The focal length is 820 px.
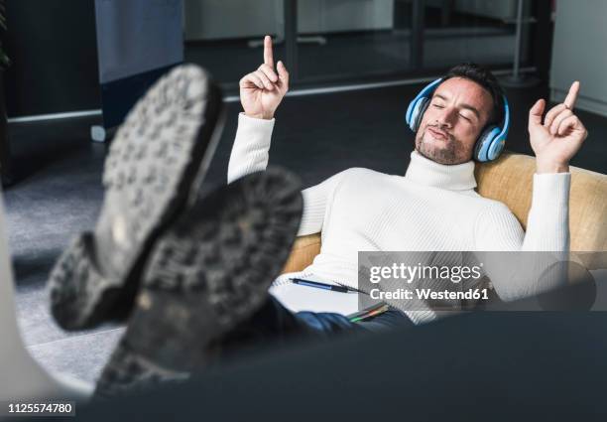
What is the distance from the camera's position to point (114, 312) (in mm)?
705

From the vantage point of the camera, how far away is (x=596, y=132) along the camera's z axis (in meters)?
4.98

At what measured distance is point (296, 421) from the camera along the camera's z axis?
0.44 meters

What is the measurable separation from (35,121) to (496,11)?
12.0 ft

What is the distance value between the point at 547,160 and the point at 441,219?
1.00 ft

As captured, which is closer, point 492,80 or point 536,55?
point 492,80

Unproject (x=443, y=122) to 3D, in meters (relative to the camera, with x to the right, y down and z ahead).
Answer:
(0.33, -0.21, 1.93)

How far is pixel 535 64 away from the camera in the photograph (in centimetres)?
669

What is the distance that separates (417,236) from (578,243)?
1.14 ft

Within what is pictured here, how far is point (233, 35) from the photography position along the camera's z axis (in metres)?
5.97

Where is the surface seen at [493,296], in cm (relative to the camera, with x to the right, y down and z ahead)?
(42, 19, 182)

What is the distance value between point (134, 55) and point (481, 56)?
3.18 metres

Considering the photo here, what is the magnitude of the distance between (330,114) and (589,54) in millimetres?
1761

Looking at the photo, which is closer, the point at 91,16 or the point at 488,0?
the point at 91,16

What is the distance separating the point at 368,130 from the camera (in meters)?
5.03

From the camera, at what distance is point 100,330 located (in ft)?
8.18

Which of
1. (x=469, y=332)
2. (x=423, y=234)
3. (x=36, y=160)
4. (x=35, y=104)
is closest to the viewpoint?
(x=469, y=332)

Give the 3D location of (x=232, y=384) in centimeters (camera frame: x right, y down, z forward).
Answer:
(-4, 9, 44)

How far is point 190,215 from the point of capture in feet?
2.18

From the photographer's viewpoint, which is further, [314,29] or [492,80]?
[314,29]

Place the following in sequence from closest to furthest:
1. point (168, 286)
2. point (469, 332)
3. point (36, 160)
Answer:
point (469, 332)
point (168, 286)
point (36, 160)

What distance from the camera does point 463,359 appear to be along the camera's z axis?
49 cm

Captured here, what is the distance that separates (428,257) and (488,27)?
5206 millimetres
